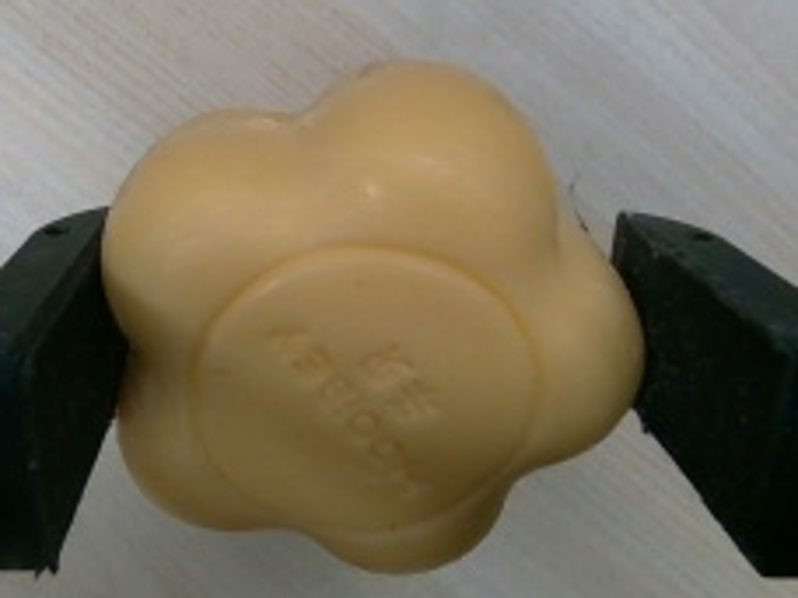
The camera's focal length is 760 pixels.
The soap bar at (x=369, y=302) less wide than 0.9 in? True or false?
false
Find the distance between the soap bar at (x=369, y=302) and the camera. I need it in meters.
approximately 0.073 m
